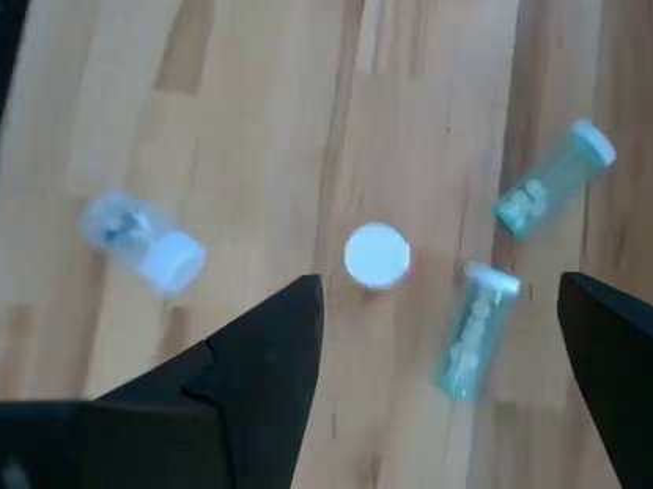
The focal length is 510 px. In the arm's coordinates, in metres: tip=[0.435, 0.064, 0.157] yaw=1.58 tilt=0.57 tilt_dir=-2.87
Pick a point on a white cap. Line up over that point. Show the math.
White cap: pixel (378, 250)
Going straight down, the gripper lands at: (471, 301)
Gap right in the picture ~ -0.037 m
Gap up in the picture ~ 0.020 m
Picture right, in the arm's axes = (cos(yaw), sin(yaw)) = (cos(1.58), sin(1.58)) = (-0.009, 1.000)
Picture up, in the arm's axes = (-sin(yaw), cos(yaw)) = (-1.000, -0.009)
Move = gap right * picture right + gap up * picture up = -0.037 * (-0.009, 1.000) + 0.020 * (-1.000, -0.009) = (-0.020, -0.037) m
Goal = tip + move = (0.435, 0.064) + (-0.020, -0.037) = (0.415, 0.027) m
Length of the move = sqrt((-0.020)**2 + (-0.037)**2) = 0.042 m
Lined up before the move (within 0.02 m)? 0.042 >= 0.02, so no
